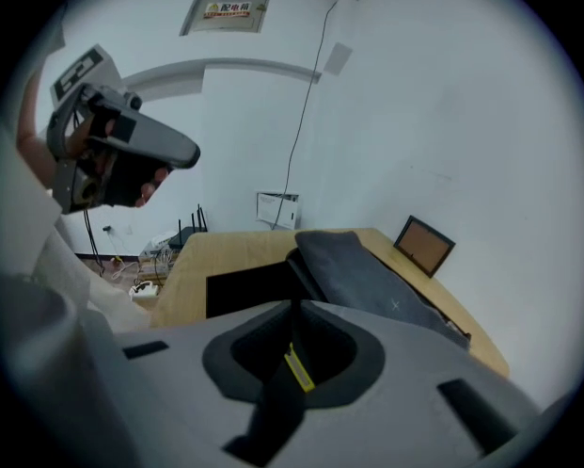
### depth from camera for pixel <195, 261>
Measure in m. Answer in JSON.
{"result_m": 0.253}

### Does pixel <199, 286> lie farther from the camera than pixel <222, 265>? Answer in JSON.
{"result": false}

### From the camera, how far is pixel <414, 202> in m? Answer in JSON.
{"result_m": 0.334}

